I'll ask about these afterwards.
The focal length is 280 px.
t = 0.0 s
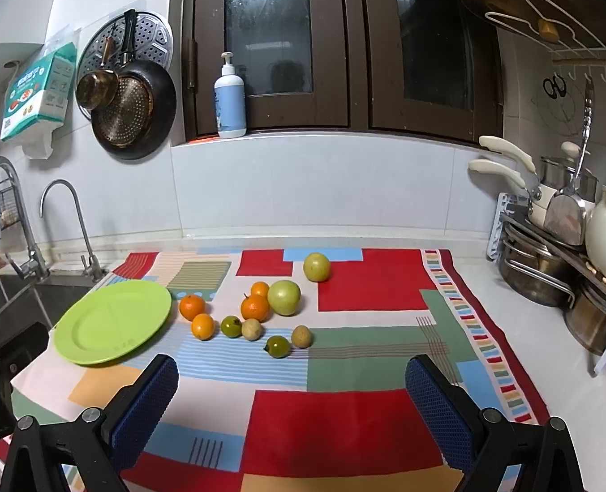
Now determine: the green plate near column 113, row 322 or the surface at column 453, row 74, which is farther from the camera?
The surface at column 453, row 74

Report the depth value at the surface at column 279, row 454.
0.194 meters

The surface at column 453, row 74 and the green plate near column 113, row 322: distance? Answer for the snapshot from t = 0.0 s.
0.851 meters

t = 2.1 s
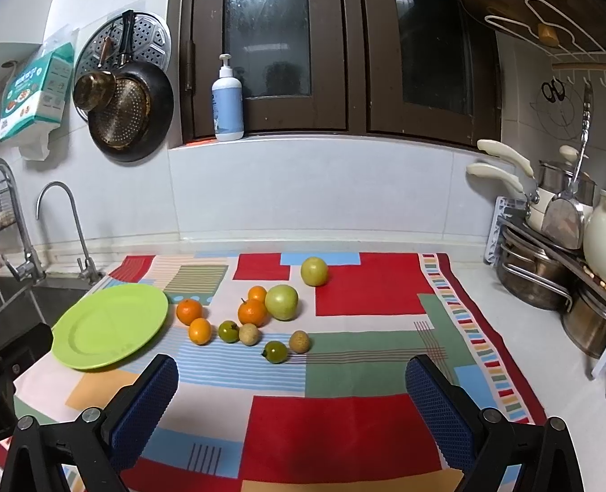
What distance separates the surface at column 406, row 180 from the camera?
0.526 meters

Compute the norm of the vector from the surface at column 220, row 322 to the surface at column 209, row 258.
0.210 meters

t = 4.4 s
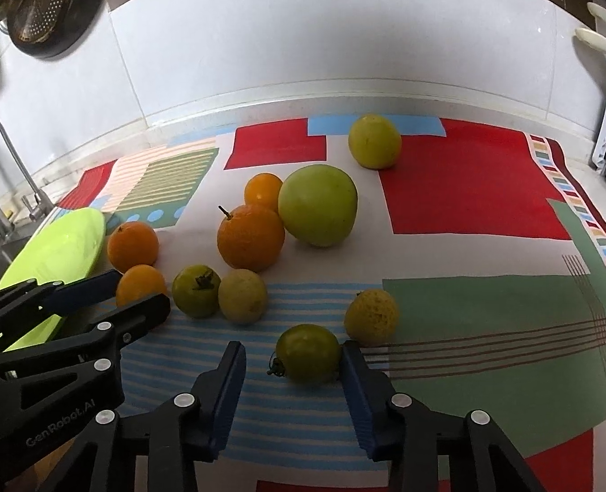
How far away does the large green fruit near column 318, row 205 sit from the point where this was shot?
0.149 meters

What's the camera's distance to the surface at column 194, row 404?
0.067 meters

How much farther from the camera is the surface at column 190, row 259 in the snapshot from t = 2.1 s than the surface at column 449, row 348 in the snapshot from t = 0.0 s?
0.243 meters

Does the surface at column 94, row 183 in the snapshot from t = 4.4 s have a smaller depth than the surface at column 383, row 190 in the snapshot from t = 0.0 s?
Yep

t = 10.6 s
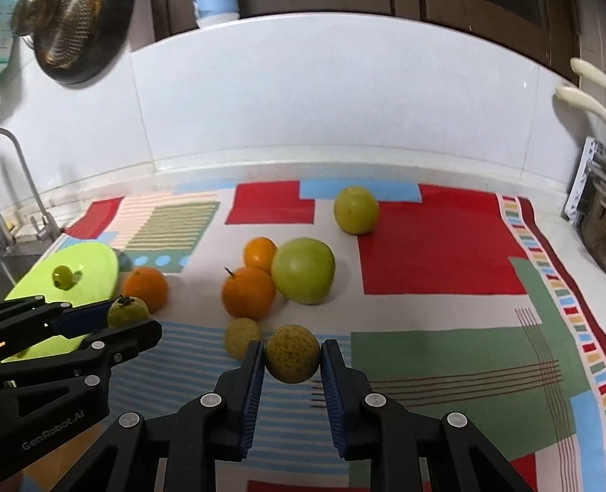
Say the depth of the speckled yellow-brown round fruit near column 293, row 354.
0.105 meters

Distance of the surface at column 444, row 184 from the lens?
0.348 meters

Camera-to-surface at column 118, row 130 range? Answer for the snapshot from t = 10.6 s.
0.344 meters

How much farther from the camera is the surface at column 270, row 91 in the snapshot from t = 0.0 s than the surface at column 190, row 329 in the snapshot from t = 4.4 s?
0.390 meters

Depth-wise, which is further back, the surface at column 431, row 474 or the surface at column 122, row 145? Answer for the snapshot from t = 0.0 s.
The surface at column 122, row 145

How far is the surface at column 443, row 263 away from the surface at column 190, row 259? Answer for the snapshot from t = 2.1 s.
0.535 meters

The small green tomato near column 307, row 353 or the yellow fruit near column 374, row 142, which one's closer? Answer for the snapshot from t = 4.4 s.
The small green tomato

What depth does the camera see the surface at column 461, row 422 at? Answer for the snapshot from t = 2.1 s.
0.060 meters

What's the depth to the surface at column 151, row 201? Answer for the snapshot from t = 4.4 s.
0.253 meters

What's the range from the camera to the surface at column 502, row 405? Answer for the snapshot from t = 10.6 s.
0.129 meters

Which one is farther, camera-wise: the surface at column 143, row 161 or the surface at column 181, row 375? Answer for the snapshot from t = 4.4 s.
The surface at column 143, row 161

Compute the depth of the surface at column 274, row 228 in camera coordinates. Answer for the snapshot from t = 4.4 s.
0.154 meters

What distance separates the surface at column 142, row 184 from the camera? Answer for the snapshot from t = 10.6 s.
0.387 meters

